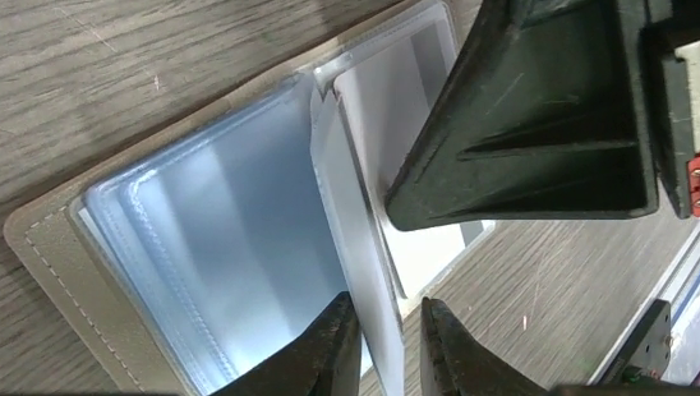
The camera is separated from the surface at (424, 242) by 7.8 in.
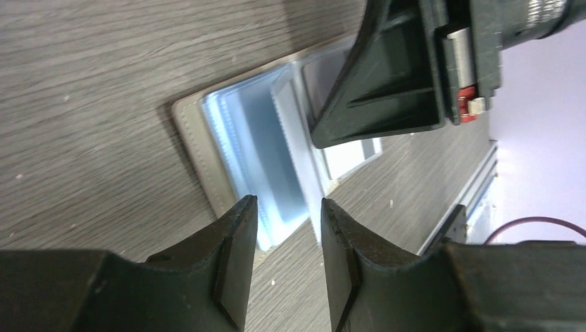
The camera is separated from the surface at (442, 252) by 1.4 in.
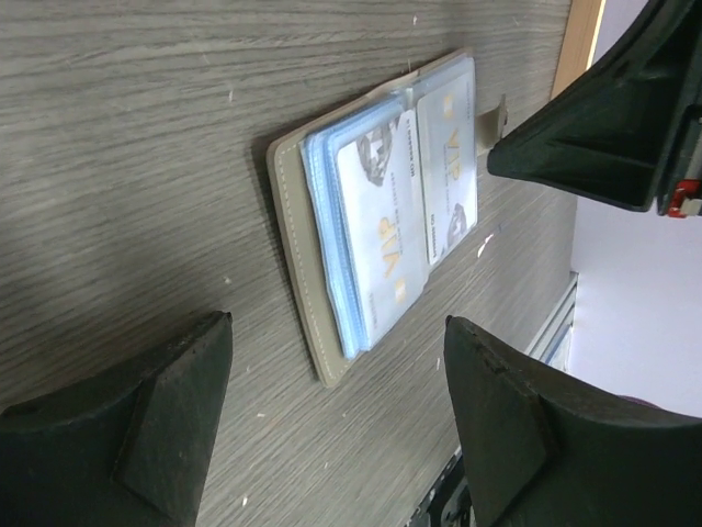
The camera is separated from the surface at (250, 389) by 6.6 in.
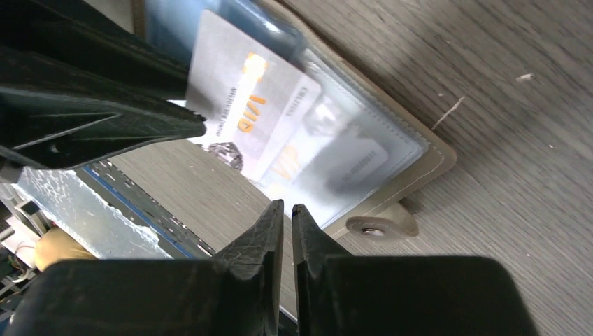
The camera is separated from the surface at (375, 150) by 4.8 in.
